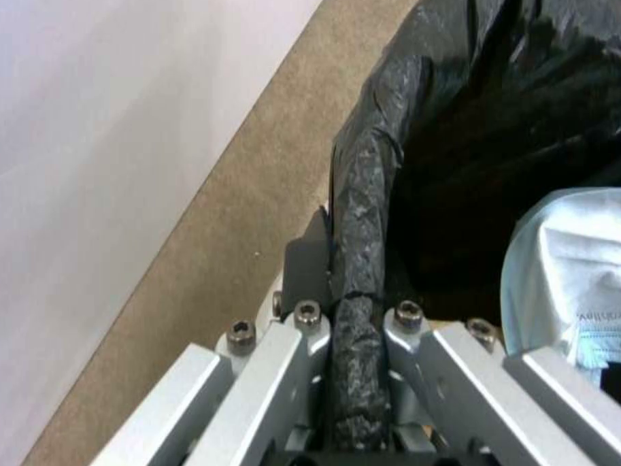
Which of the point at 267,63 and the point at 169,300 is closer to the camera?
the point at 169,300

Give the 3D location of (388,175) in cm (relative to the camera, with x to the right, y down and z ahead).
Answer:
(2.7, -1.5, 11.6)

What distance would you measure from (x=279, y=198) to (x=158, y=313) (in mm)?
203

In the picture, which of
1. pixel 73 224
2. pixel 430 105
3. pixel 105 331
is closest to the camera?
pixel 430 105

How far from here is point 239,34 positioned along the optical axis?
0.392m

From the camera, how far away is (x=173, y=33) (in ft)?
0.925

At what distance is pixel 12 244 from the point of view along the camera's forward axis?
0.218m

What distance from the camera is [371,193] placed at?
11.1 centimetres

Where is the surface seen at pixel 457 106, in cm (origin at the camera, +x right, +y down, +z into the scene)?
(6.8, -4.4, 15.5)

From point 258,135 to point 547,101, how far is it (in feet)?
1.372

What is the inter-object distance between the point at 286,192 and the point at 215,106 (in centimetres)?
14.4

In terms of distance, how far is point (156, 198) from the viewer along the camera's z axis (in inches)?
14.54

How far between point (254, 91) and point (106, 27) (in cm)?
29.4

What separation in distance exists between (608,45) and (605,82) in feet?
0.048

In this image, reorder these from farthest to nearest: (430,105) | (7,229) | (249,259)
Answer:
(249,259) > (7,229) > (430,105)

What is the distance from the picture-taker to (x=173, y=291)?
1.399 feet

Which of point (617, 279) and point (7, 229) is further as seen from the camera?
point (7, 229)

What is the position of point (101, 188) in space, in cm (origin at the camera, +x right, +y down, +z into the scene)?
(-17.7, -2.8, 27.7)

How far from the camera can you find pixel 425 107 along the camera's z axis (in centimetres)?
13.7

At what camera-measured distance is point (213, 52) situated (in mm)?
355

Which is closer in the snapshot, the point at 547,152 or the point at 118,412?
the point at 547,152

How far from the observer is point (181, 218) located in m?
0.459

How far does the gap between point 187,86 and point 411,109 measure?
0.899 ft
